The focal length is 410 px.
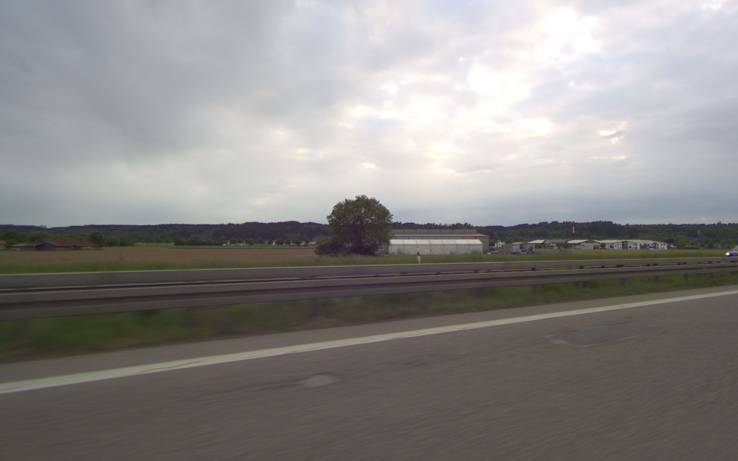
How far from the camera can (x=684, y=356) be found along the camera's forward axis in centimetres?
518

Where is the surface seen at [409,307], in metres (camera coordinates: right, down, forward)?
(0.79, 1.46, 7.96)

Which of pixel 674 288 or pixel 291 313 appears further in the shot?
pixel 674 288

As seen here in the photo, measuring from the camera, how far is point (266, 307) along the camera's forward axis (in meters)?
7.55

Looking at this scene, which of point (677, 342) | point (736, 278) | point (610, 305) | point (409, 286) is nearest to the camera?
point (677, 342)

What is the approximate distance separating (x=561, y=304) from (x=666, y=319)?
2015 mm

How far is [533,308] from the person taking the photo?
861 cm

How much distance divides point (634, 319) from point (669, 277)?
9.62 meters

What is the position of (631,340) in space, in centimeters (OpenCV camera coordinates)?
(392, 157, 599)

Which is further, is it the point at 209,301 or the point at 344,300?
the point at 344,300

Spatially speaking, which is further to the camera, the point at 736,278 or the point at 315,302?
the point at 736,278

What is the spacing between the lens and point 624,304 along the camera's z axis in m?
9.33

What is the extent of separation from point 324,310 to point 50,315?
4127 mm

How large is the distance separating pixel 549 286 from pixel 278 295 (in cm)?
757

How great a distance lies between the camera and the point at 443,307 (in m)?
7.97

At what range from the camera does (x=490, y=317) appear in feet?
24.5

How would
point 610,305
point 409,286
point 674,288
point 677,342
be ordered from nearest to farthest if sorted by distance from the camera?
point 677,342, point 409,286, point 610,305, point 674,288

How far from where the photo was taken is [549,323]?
278 inches

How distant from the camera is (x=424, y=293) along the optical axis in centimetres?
931

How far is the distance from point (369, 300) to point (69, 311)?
5152 mm

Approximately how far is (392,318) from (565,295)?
540 cm

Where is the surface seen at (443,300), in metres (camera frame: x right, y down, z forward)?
(1.67, 1.50, 8.95)

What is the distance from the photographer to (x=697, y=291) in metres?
11.7
